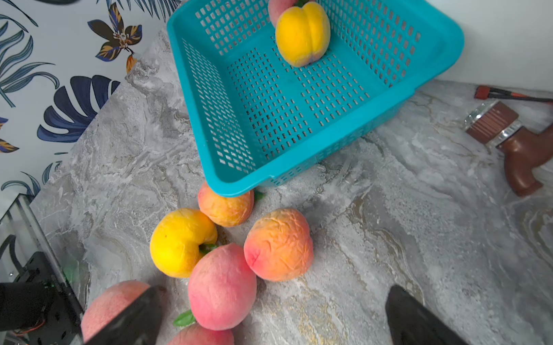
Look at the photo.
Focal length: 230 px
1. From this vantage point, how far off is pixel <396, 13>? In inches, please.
Approximately 9.2 inches
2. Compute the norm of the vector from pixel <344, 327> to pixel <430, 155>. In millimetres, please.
Approximately 201 millimetres
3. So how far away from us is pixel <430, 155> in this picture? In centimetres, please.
Approximately 26.4 centimetres
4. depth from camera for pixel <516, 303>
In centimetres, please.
Approximately 20.0 centimetres
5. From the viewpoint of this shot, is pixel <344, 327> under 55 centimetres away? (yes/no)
Yes
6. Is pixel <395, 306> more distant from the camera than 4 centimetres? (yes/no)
Yes
